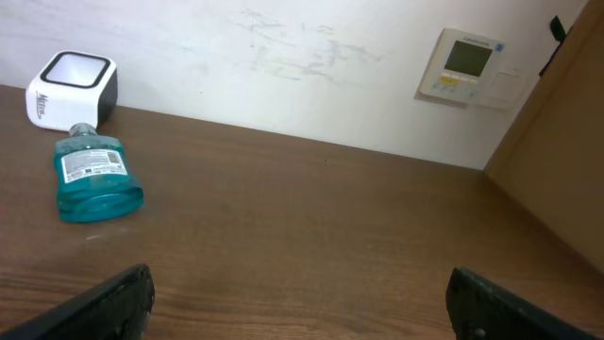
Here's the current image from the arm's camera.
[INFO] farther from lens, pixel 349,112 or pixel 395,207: pixel 349,112
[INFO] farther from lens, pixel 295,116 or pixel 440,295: pixel 295,116
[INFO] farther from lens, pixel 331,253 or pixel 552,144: pixel 552,144
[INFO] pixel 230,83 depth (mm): 582
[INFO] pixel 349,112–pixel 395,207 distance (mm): 235
